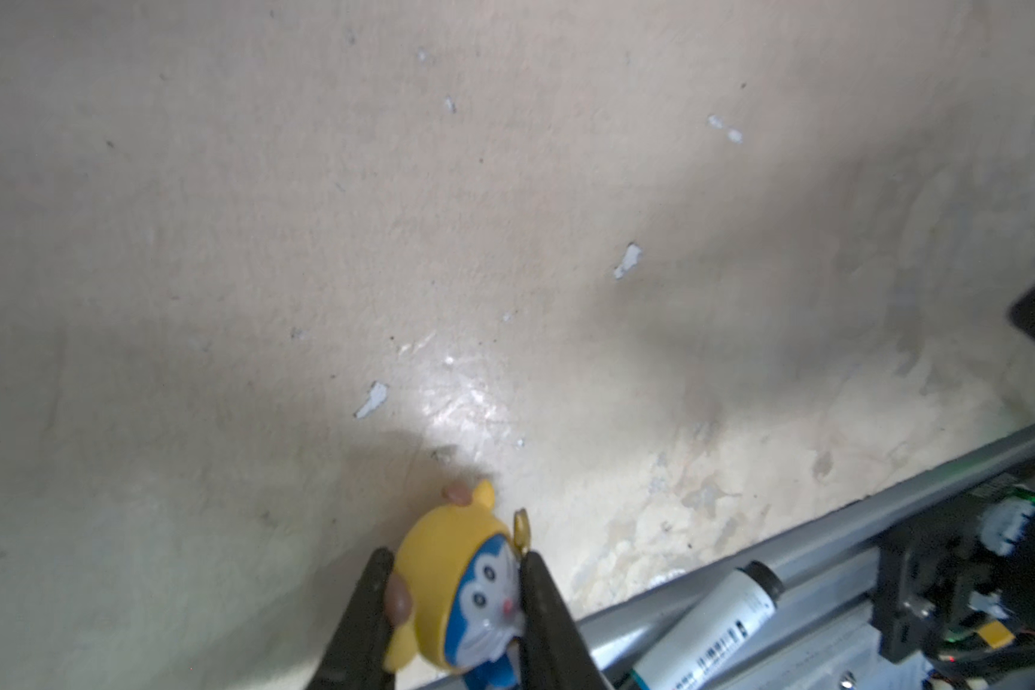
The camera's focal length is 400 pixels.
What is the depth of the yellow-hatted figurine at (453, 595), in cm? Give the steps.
Actual size ≈ 2.2 cm
Endpoints: (410, 592), (520, 602)
Apparent size = √((520 − 410)² + (602 − 592)²) = 110 px
Depth = focal length × actual size / apparent size = 400 × 2.2 / 110 = 8.0 cm
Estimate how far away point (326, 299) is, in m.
0.090
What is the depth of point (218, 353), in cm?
8.4
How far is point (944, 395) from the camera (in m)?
0.198
